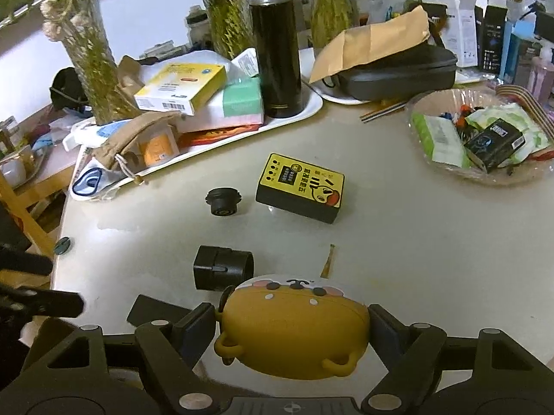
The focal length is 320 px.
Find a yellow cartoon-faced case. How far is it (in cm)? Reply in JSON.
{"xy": [296, 335], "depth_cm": 10.8}
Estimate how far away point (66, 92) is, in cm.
62.2
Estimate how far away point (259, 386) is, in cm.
24.0
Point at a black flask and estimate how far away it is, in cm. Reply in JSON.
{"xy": [274, 46], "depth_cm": 40.4}
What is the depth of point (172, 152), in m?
0.421
